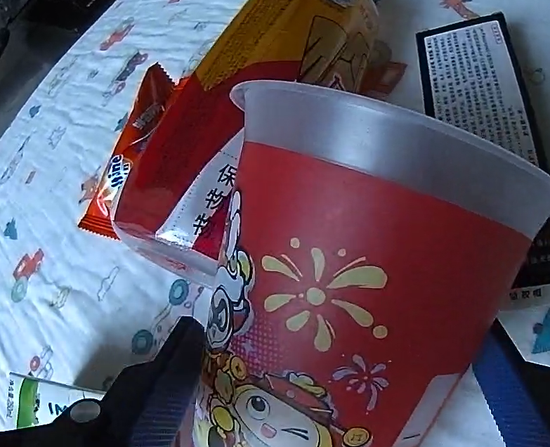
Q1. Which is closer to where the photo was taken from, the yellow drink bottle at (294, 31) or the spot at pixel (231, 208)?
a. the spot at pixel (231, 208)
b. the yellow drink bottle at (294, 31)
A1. a

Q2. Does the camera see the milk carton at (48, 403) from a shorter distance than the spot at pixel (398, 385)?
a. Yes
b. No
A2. b

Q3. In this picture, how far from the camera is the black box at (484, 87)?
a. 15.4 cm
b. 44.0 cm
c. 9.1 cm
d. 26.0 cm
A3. a

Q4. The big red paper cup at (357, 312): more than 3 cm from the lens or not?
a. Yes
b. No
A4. a

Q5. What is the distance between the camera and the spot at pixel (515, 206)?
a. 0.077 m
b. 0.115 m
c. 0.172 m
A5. a

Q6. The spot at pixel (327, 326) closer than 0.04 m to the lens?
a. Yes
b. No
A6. b

